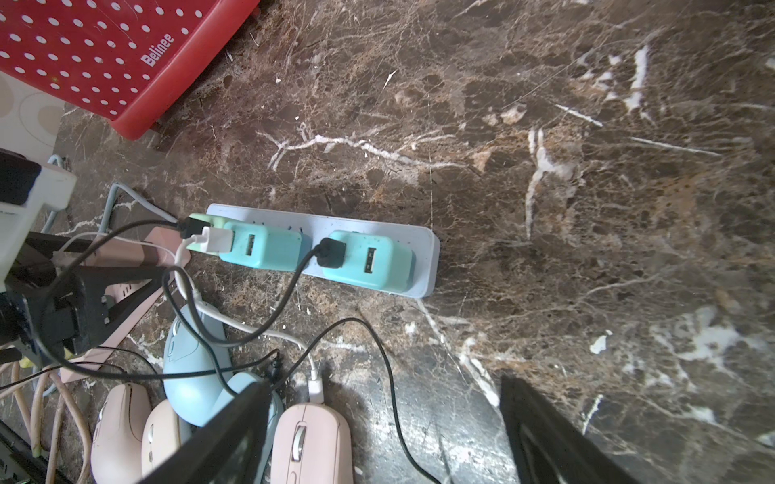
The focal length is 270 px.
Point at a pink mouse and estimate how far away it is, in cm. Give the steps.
Location: (311, 439)
Opposite edges: (273, 442), (351, 442)
Apparent size = 351 - 273 = 78 px
Real size ~ 5.8 cm
Distance = focal length * real size / apparent size = 270 * 5.8 / 78 = 20.1 cm
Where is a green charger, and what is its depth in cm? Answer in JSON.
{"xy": [260, 251], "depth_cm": 16.8}
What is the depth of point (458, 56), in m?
0.22
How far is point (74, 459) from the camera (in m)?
0.35
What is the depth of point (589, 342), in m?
0.16
